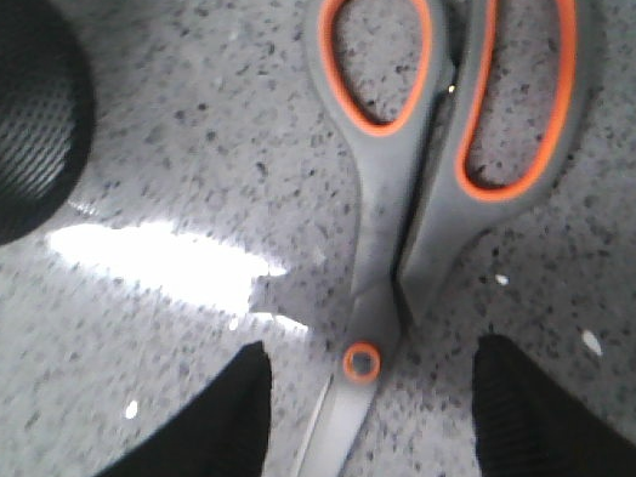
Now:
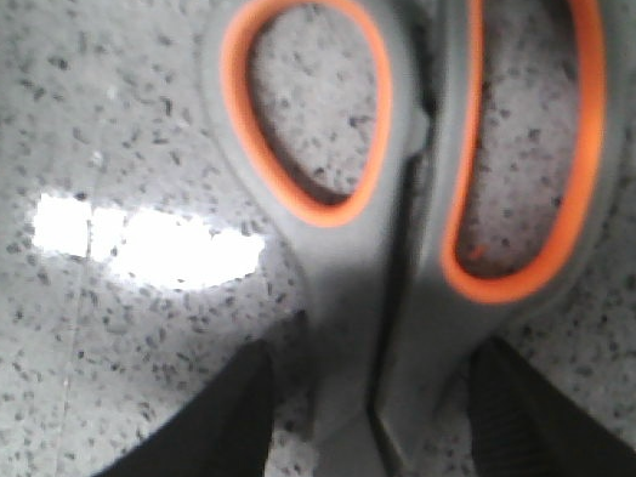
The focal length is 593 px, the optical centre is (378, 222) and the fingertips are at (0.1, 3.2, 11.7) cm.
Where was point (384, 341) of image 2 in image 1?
[407, 227]
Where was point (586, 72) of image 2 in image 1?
[562, 44]
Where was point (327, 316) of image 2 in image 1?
[369, 203]
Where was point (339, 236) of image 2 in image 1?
[383, 145]
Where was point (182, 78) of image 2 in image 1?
[284, 30]
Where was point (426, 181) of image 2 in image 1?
[447, 114]
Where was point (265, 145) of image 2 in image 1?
[338, 77]
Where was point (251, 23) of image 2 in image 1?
out of view
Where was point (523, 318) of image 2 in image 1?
[508, 222]
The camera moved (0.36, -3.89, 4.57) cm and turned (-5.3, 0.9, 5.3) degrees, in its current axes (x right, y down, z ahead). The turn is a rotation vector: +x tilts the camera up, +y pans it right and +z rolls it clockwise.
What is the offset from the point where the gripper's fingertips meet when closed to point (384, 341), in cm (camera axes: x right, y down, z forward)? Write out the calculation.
Same point in image 1: (407, 227)
Lens distortion: small
Corrected for the turn = (407, 227) rotated by (5.3, -0.9, -5.3) degrees = (396, 170)
Disparity in y = 170 − 341 = -171 px
Pixels from centre = 170 − 222 = -52 px
Depth = (focal length × move down − pixels from centre × move ahead) ÷ disparity = (593 × (-3.89) − (-52) × 4.57) ÷ (-171) = (-2306.77 − (-237.64)) ÷ (-171) = -2069.13 ÷ (-171) = 12.1 cm
Right of the camera = (x − centre x) × depth ÷ focal length = (384 − 378) × 12.1 ÷ 593 = 0.1 cm
Down from the camera = (y − centre y) × depth ÷ focal length = (341 − 222) × 12.1 ÷ 593 = 2.4 cm
Offset = (right, down, depth) − fingertips = (0.1, 2.4, 12.1) − (0.1, 3.2, 11.7) = (0.0, -0.8, 0.4) cm
Would the fingertips close on that exact spot? maybe
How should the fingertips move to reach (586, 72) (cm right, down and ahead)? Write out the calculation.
Same point in image 1: (562, 44)
Lens distortion: small
Corrected for the turn = (562, 44) rotated by (5.3, -0.9, -5.3) degrees = (538, -33)
Disparity in y = -33 − 72 = -105 px
Pixels from centre = -33 − 222 = -255 px
Depth = (focal length × move down − pixels from centre × move ahead) ÷ disparity = (593 × (-3.89) − (-255) × 4.57) ÷ (-105) = (-2306.77 − (-1165.35)) ÷ (-105) = -1141.42 ÷ (-105) = 10.9 cm
Right of the camera = (x − centre x) × depth ÷ focal length = (586 − 378) × 10.9 ÷ 593 = 3.8 cm
Down from the camera = (y − centre y) × depth ÷ focal length = (72 − 222) × 10.9 ÷ 593 = -2.8 cm
Offset = (right, down, depth) − fingertips = (3.8, -2.8, 10.9) − (0.1, 3.2, 11.7) = (3.7, -6.0, -0.8) cm
Would the fingertips close on that exact spot? no
